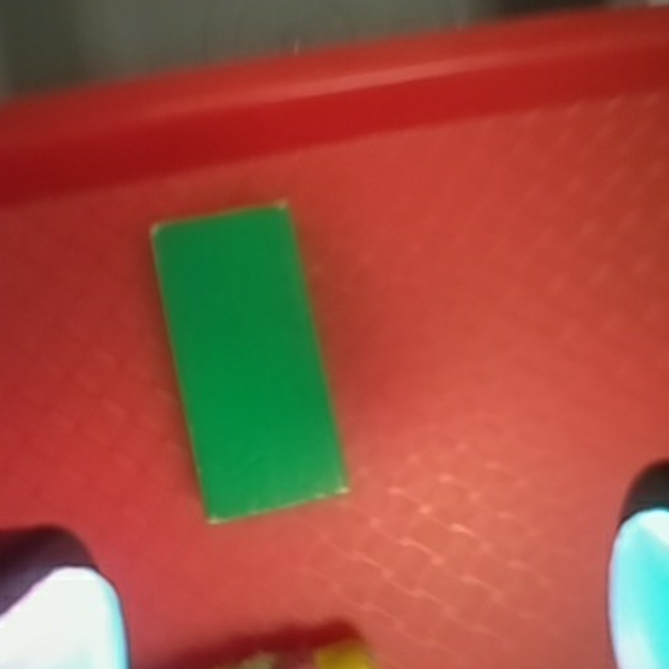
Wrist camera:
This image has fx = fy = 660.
The actual length of the green block is close to 6.1 cm.
The real width of the green block is roughly 2.9 cm.
The range from the camera to the green block is 13.3 cm.
